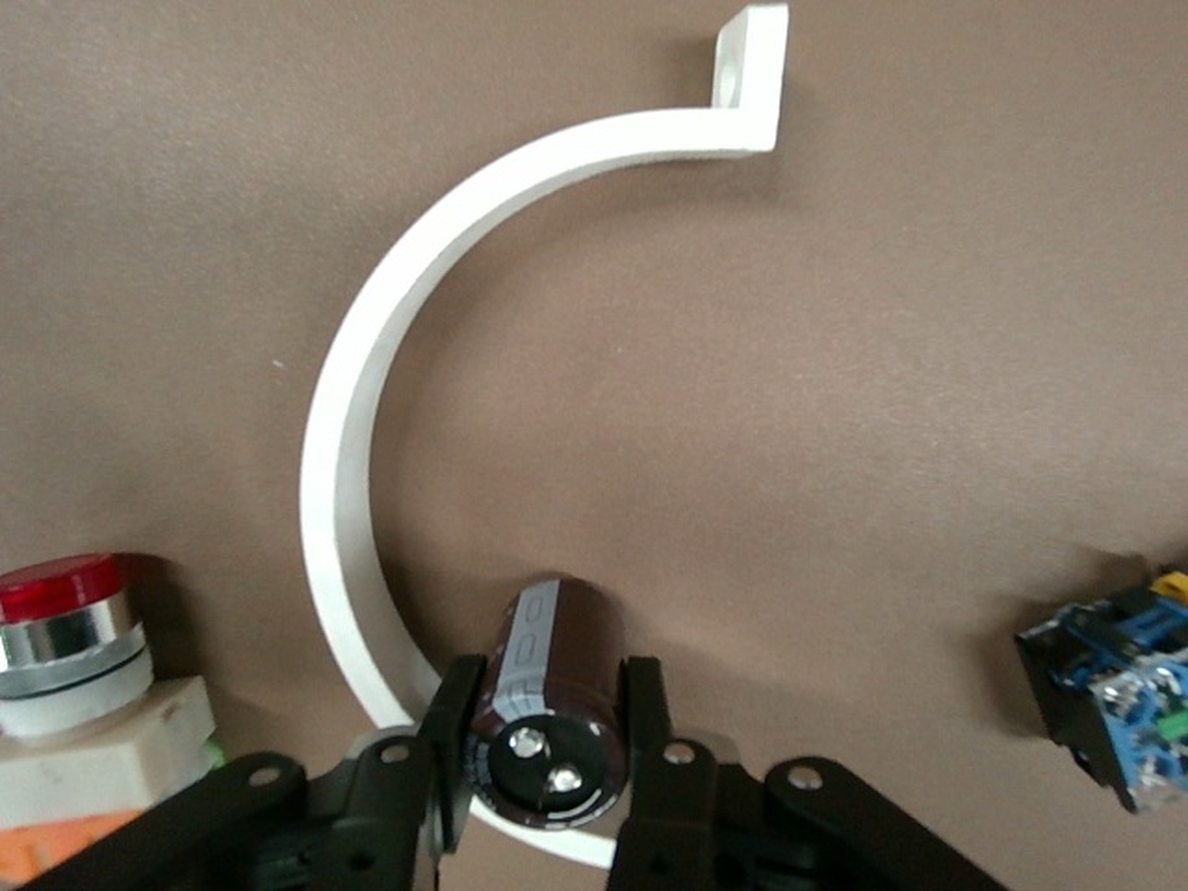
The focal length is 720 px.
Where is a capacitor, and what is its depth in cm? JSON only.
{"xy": [548, 715], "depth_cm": 11.8}
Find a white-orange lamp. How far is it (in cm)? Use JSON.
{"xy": [73, 687], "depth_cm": 14.2}
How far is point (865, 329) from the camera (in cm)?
16.1
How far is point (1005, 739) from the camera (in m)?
0.18
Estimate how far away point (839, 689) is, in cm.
17.5
